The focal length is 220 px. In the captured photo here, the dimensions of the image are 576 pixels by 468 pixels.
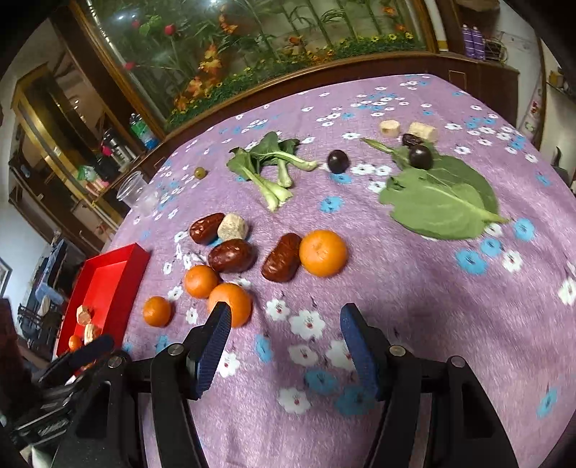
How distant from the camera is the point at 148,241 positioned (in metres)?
0.340

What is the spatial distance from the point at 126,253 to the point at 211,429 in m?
0.310

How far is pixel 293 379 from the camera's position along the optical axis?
0.432 feet

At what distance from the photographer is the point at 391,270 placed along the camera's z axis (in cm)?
15.1

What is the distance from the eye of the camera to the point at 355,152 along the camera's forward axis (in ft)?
0.834

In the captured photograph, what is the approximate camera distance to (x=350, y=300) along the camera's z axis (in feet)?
0.500

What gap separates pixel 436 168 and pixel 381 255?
123 mm

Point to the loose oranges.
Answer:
(230, 304)

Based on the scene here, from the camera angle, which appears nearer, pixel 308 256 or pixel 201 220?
pixel 308 256

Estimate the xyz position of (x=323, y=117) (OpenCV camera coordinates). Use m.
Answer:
(0.071, -0.241, 0.353)

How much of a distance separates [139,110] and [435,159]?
1628 millimetres

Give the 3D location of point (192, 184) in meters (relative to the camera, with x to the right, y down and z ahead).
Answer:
(-0.181, -0.125, 0.392)

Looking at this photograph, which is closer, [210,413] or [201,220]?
[210,413]

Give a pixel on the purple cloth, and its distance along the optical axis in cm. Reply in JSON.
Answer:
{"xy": [432, 324], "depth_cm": 11.6}

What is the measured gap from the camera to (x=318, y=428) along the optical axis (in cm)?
10.4

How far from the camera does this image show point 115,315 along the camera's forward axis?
22.4 centimetres

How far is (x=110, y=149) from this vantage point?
1.287 metres

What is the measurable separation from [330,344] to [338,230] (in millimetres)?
97
